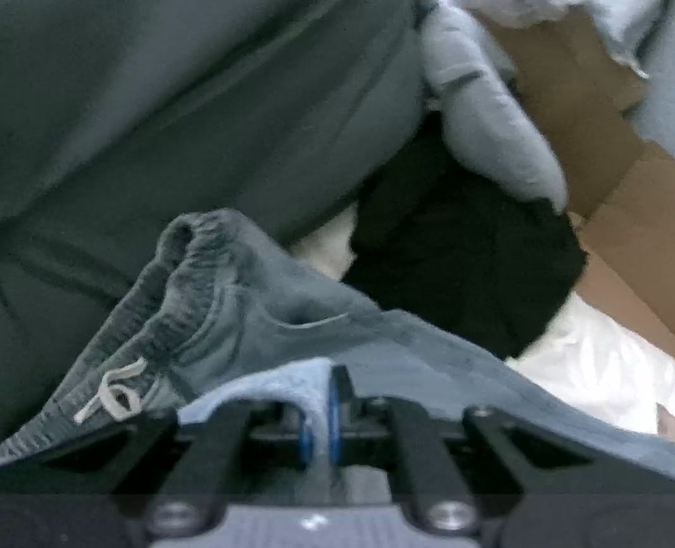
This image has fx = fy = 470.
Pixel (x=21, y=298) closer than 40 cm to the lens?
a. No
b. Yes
b
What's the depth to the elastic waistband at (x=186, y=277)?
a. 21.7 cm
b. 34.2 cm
b
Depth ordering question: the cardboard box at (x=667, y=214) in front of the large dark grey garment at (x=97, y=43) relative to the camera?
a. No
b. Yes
a
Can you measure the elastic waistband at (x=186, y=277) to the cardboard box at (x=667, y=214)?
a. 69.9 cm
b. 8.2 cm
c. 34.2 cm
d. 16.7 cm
a
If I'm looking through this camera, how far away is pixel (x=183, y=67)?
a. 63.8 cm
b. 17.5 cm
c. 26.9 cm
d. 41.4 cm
c
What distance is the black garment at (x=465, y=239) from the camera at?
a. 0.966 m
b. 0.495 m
b
